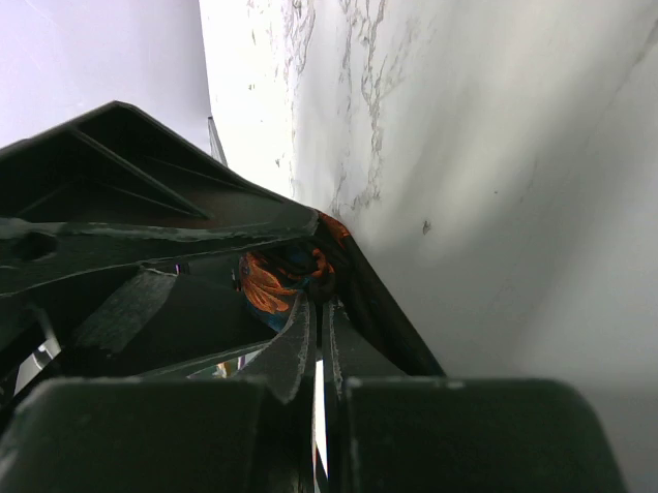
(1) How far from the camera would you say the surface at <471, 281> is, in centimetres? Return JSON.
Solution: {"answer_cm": 9.0}
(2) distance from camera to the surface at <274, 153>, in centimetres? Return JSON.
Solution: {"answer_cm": 25.4}
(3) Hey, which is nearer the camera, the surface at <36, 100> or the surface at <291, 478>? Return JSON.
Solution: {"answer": "surface at <291, 478>"}
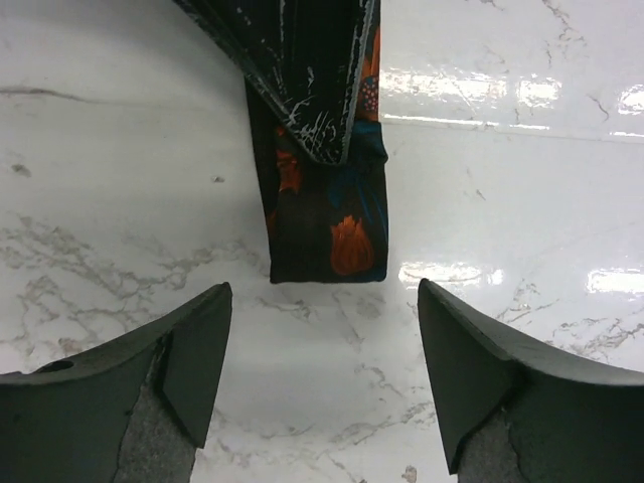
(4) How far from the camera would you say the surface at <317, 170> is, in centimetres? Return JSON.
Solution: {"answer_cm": 14.2}
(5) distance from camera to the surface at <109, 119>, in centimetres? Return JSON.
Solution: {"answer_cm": 15.7}
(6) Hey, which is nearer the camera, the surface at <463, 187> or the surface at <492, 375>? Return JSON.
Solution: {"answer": "surface at <492, 375>"}
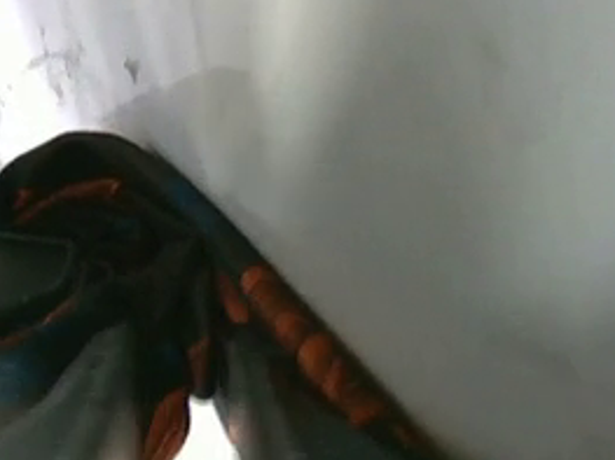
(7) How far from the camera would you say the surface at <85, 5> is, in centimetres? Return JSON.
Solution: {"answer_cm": 15.7}
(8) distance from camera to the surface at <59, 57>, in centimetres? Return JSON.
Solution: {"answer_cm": 19.2}
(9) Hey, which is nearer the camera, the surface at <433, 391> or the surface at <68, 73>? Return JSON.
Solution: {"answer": "surface at <433, 391>"}
